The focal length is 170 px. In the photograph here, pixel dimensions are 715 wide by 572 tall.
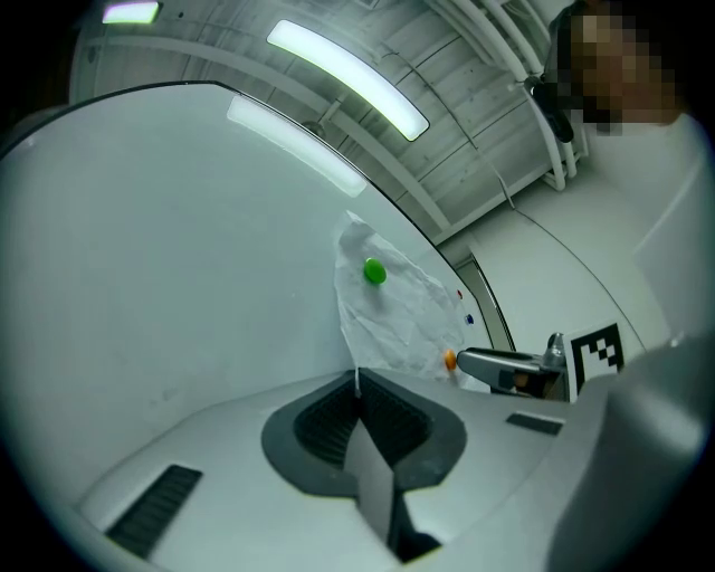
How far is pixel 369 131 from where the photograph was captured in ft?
3.504

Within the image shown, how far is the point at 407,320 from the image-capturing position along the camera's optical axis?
0.615ft

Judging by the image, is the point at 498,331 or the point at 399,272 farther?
the point at 498,331

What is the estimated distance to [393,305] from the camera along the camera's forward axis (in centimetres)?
18.4

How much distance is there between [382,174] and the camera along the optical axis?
4.513 ft

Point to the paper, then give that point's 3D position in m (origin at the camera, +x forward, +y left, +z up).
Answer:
[390,312], at (0.174, -0.035, -0.029)

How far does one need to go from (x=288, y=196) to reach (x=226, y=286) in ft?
0.383

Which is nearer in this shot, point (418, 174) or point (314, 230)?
point (314, 230)

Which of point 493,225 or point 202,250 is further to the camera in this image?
point 493,225

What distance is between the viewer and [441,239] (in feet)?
5.583

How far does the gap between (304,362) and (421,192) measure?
158.1 cm

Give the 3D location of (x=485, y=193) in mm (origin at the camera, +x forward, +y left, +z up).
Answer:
(1381, -1331, 952)

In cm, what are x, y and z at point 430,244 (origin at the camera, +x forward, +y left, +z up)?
(50.0, -23.0, 12.9)

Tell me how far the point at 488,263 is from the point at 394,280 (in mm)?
1654

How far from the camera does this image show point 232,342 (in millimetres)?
71

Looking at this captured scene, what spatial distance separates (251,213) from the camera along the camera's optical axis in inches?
4.47

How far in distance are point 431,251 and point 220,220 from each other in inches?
18.63

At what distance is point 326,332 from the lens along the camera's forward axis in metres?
0.116
